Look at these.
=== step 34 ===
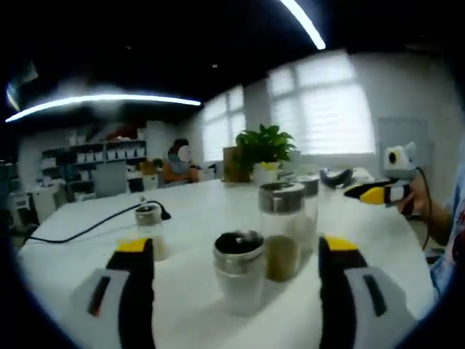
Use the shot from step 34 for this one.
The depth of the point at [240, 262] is 10.0 cm.
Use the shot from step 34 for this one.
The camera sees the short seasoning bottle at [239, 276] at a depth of 10.0 cm.
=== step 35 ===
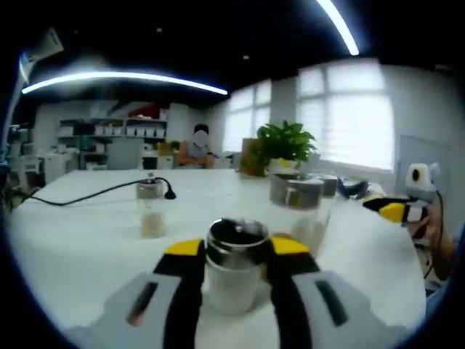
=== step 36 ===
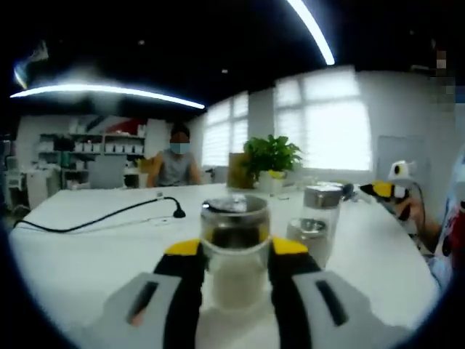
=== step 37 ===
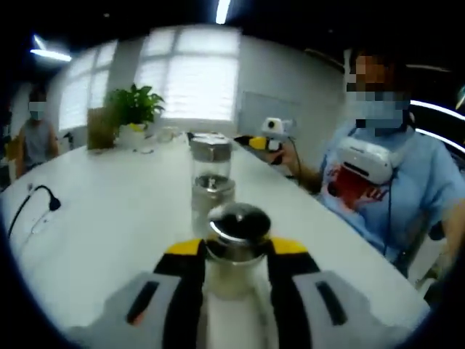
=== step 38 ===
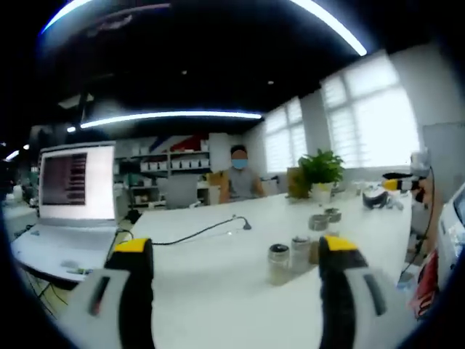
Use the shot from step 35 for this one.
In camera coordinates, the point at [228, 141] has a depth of 424.8 cm.
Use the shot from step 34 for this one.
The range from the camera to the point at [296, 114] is 229.0 cm.
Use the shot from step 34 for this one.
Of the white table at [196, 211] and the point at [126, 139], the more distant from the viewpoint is the point at [126, 139].
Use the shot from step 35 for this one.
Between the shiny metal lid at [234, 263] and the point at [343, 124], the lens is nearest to the shiny metal lid at [234, 263].
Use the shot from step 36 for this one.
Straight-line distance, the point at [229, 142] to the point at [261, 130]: 96.2 cm.
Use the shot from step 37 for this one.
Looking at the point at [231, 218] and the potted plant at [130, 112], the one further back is the potted plant at [130, 112].
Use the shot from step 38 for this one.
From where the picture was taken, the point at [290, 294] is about 21.4 cm away.
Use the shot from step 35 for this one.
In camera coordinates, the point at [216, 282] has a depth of 9.0 cm.
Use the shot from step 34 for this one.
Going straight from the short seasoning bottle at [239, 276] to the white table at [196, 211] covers 40.0 cm.
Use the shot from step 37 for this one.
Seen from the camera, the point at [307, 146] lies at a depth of 262.7 cm.
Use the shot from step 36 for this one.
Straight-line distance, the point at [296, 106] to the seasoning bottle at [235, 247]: 281.9 cm.
